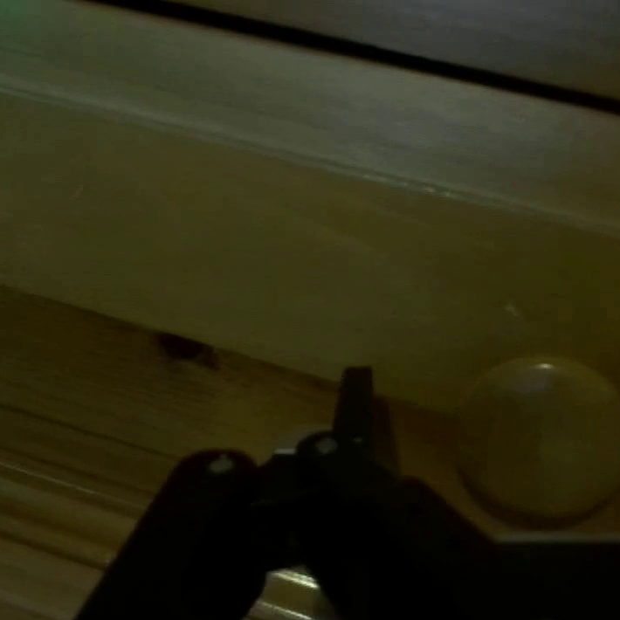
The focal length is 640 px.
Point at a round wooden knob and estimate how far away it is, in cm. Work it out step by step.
Pixel: (547, 444)
Endpoints: (535, 356), (552, 521)
Size in the image = √((552 - 535)² + (521 - 356)²) = 166 px
Physical size ≈ 4.6 cm
Distance = focal length · physical size / size in the image = 640 · 4.6 / 166 = 17.7 cm
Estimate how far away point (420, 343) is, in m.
0.169
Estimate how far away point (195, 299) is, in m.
0.177
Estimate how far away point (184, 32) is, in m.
0.155
